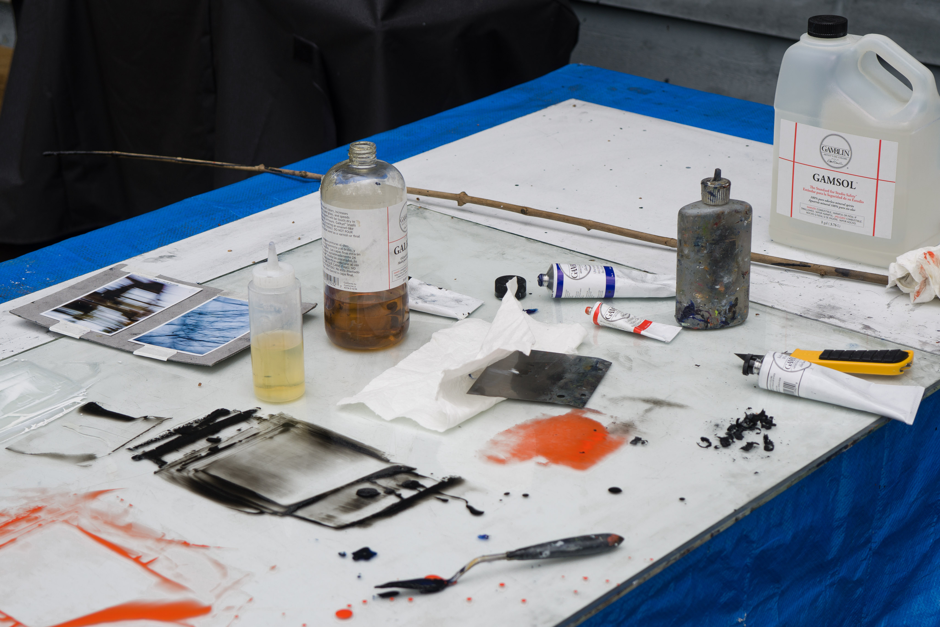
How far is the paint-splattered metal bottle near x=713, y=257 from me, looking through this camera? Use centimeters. Approx. 142.3 cm.
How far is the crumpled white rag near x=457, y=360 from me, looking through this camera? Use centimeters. Approx. 136.6 cm.
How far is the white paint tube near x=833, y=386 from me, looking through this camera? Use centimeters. Approx. 132.6 cm.
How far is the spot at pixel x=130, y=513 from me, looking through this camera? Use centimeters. Approx. 120.4 cm.
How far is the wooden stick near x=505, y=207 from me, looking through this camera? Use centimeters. Approx. 175.1 cm.
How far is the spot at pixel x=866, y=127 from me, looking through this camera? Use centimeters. Approx. 152.5 cm.
